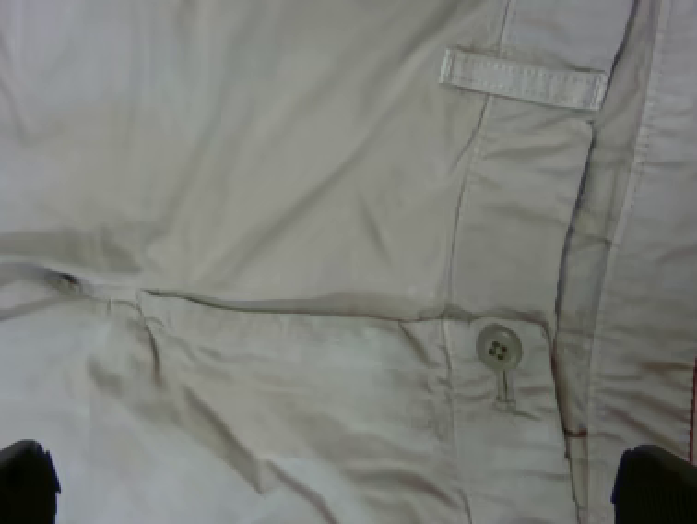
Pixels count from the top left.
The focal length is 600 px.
Depth estimate for the button at pixel (498, 349), please.
a: 9.1in b: 5.6in c: 14.8in
a: 9.1in
